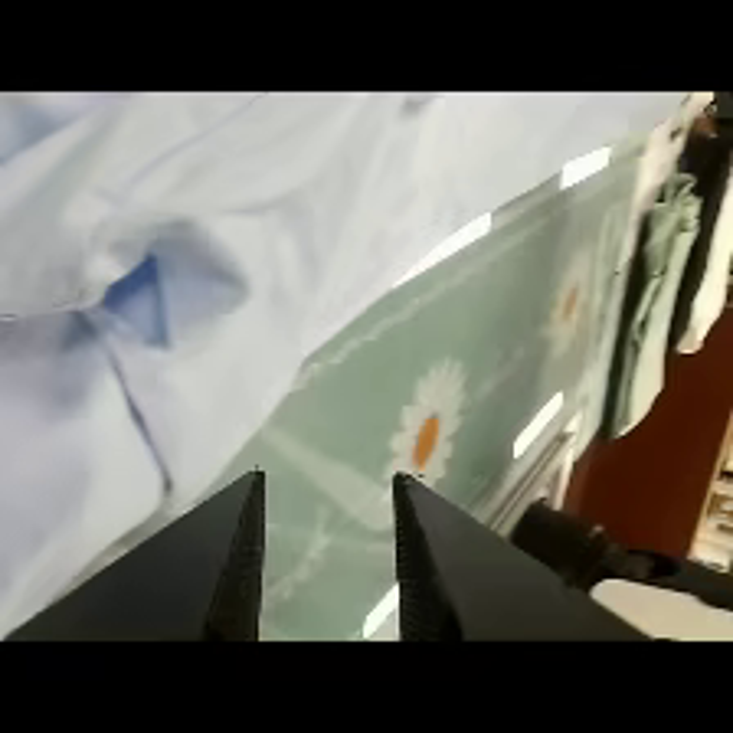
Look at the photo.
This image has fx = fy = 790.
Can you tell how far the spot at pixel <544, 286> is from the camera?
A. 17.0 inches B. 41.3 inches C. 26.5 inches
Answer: C. 26.5 inches
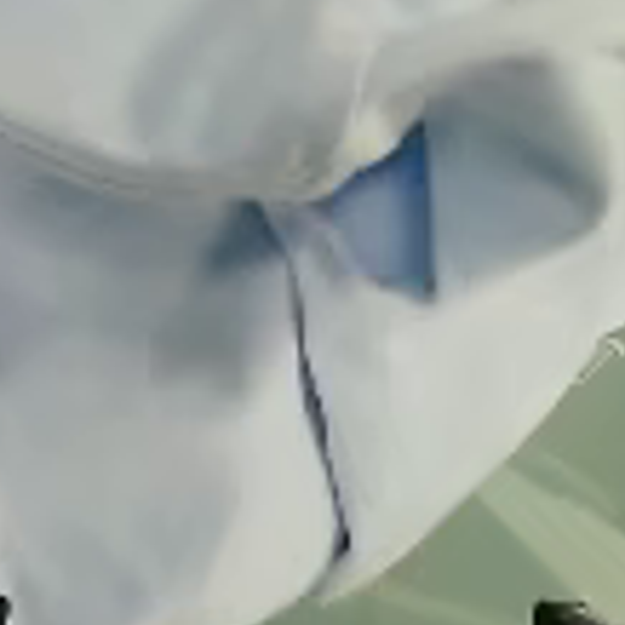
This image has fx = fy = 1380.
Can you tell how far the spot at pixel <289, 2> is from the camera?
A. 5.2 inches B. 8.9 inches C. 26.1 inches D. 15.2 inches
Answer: B. 8.9 inches
